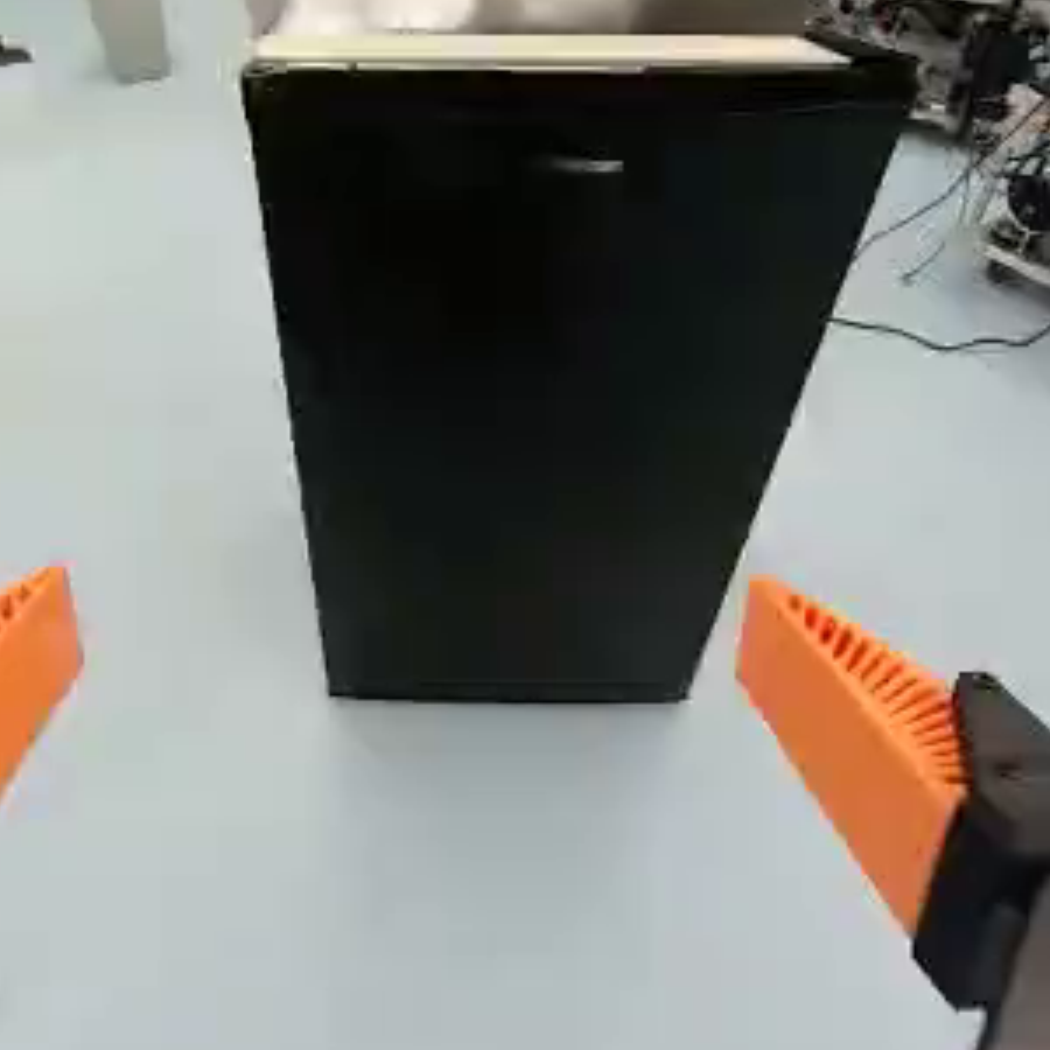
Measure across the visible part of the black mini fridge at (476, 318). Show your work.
Actual size ≈ 44.7 cm
Edge pixels: (278, 318), (827, 318)
Size in the image = 827 - 278 = 549 px
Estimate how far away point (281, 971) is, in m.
0.821
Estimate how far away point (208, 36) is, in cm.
309.5
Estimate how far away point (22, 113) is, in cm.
253.1
